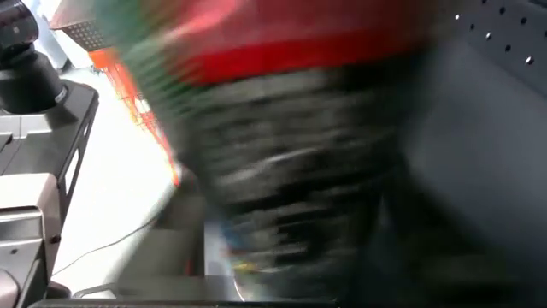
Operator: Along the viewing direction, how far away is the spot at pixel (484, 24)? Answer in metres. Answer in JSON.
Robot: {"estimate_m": 0.25}
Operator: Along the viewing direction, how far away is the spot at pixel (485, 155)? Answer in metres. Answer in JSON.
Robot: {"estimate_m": 0.21}
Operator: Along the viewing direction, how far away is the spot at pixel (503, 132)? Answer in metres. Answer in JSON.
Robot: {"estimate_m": 0.22}
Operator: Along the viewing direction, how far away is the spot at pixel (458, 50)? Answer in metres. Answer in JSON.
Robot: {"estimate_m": 0.29}
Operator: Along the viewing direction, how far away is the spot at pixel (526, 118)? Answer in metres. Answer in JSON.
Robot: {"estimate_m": 0.22}
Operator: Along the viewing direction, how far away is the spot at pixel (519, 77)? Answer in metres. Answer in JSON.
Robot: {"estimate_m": 0.23}
